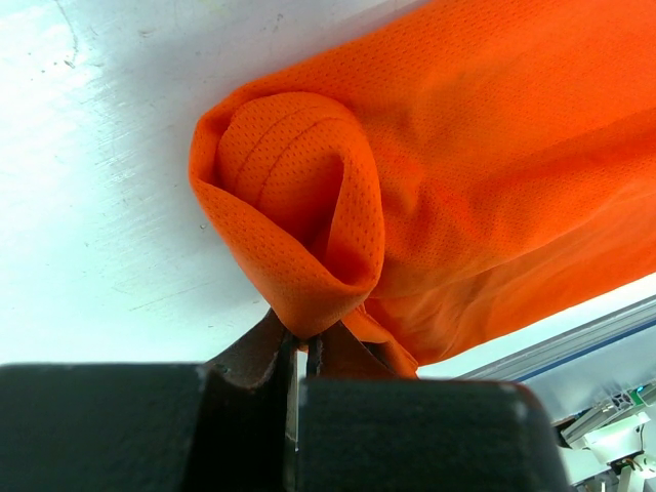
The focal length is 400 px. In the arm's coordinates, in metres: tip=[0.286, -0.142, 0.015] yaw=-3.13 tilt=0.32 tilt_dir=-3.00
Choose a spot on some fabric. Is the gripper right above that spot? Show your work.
Fabric: at (434, 185)
Going straight down, the gripper lands at: (304, 279)
Gap right in the image ~ 0.043 m
Gap up in the image ~ 0.040 m
Image right, in the arm's axes = (cos(yaw), sin(yaw)) = (cos(-3.13), sin(-3.13)) = (-1.000, -0.012)
Image up, in the arm's axes = (-sin(yaw), cos(yaw)) = (0.012, -1.000)
Move = gap right * image right + gap up * image up = 0.043 * (-1.000, -0.012) + 0.040 * (0.012, -1.000) = (-0.043, -0.041) m
Target = tip + move = (0.286, -0.142) + (-0.043, -0.041) = (0.243, -0.183) m
Distance to move = sqrt((-0.043)**2 + (-0.041)**2) = 0.059 m
Lined up (within 0.02 m)? 0.059 >= 0.02, so no
